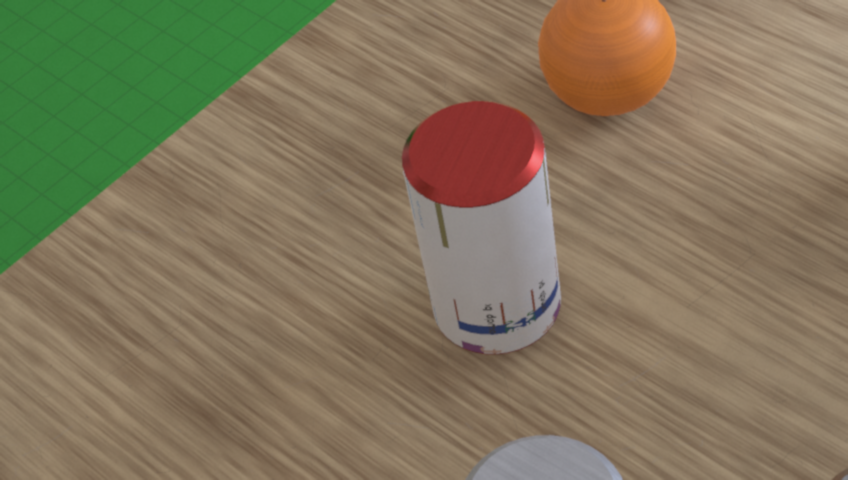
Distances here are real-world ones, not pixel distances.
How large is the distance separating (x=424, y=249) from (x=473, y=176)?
0.192 ft

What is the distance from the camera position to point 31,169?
201.0 centimetres

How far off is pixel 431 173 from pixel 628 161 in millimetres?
188

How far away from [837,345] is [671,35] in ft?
0.65

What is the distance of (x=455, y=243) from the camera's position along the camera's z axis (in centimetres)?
71.1

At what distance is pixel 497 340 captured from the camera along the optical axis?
0.77 metres

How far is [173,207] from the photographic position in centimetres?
87.5

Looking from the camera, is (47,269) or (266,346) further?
(47,269)

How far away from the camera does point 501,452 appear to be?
0.60 metres

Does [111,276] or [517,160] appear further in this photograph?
[111,276]

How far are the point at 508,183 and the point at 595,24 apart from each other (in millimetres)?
172

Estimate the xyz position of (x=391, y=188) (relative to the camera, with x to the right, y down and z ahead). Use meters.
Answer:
(-0.018, -0.029, 0.862)

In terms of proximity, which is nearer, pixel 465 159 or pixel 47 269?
pixel 465 159

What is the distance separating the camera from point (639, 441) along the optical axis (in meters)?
0.74

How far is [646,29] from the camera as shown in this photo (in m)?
0.83

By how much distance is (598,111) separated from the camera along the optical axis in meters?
0.85

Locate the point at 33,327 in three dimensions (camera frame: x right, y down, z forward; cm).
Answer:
(-21.1, 4.7, 83.2)

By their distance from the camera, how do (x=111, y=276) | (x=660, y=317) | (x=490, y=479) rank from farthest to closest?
(x=111, y=276), (x=660, y=317), (x=490, y=479)

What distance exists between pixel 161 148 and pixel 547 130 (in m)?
0.23

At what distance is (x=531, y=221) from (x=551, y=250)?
0.04 metres

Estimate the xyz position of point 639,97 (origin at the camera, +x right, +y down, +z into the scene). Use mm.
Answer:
(117, -78, 841)

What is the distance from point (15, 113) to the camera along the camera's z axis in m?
2.08

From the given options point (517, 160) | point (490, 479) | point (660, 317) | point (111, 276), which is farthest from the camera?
point (111, 276)
